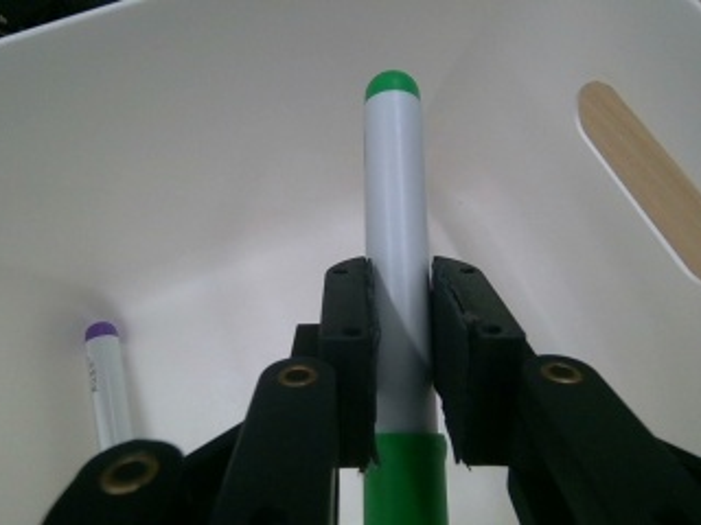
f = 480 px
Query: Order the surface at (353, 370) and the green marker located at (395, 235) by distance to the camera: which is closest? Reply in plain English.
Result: That's the surface at (353, 370).
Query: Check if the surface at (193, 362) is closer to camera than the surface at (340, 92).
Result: No
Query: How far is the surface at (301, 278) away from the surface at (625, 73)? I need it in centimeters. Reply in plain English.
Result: Close to 16.8 cm.
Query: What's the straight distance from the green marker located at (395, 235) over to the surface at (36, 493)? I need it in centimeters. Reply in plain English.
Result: They're about 18.0 cm apart.
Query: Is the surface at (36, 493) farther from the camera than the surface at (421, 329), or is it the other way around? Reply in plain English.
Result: It would be the surface at (36, 493).
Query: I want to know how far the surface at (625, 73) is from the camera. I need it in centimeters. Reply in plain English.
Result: Depth: 15.3 cm.
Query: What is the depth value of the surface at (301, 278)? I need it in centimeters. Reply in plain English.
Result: About 25.2 cm.
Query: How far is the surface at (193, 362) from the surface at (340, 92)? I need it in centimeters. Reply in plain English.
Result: 14.7 cm or so.
